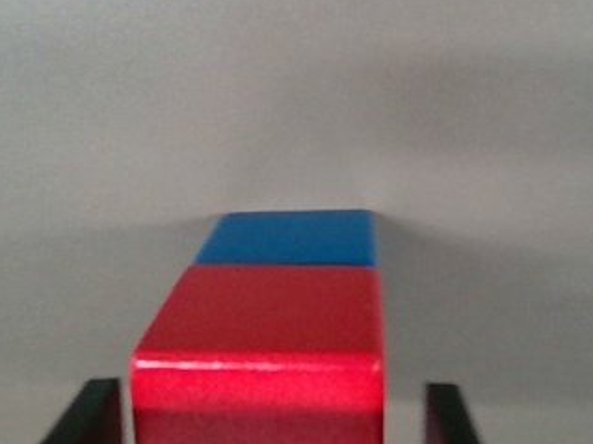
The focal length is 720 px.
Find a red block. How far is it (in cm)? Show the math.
Position in the image: (257, 365)
Opposite edges: (134, 420), (382, 420)
Apparent size = 382 - 134 = 248 px
Physical size: about 4.8 cm
Distance = focal length * physical size / apparent size = 720 * 4.8 / 248 = 13.9 cm
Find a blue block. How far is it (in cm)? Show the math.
Position in the image: (250, 236)
Opposite edges: (211, 235), (373, 238)
Apparent size = sqrt((373 - 211)^2 + (238 - 235)^2) = 162 px
Physical size: about 4.6 cm
Distance = focal length * physical size / apparent size = 720 * 4.6 / 162 = 20.4 cm
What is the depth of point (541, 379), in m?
0.236
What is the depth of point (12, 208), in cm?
23.2
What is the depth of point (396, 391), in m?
0.239
